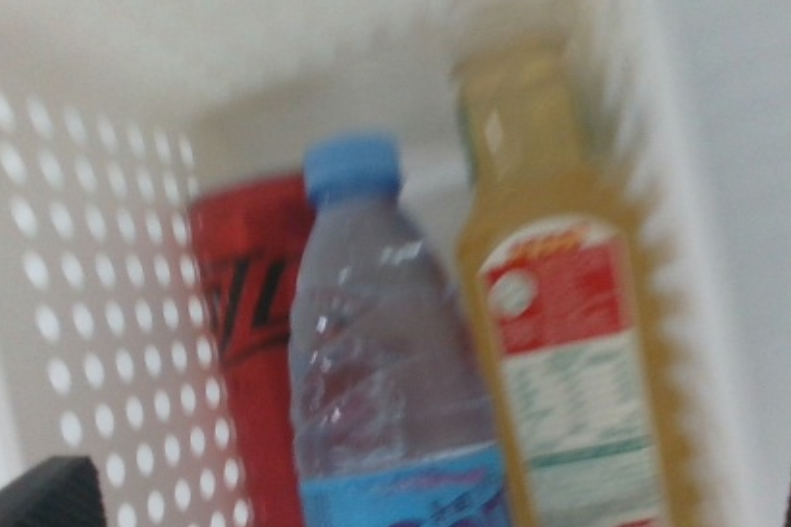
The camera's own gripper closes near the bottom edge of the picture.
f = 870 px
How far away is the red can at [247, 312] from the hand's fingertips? Around 0.202 metres.
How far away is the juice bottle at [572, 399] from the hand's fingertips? Around 0.143 metres.
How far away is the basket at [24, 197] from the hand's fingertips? Around 0.182 metres.
